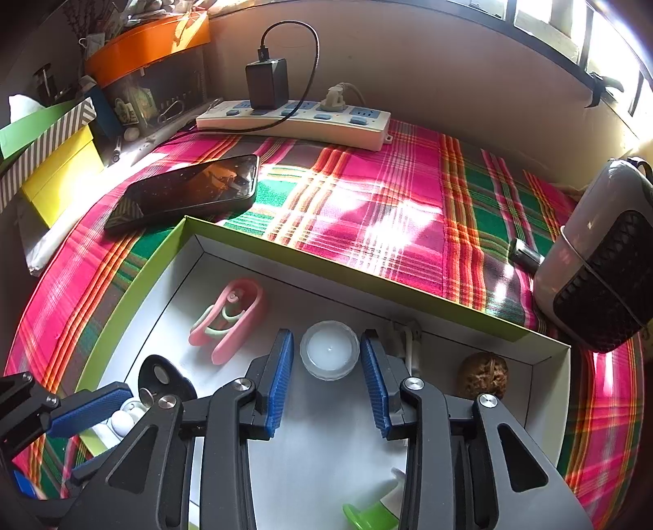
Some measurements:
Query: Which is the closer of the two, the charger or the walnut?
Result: walnut
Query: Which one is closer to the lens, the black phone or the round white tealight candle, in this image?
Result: round white tealight candle
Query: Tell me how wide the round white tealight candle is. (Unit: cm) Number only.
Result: 3
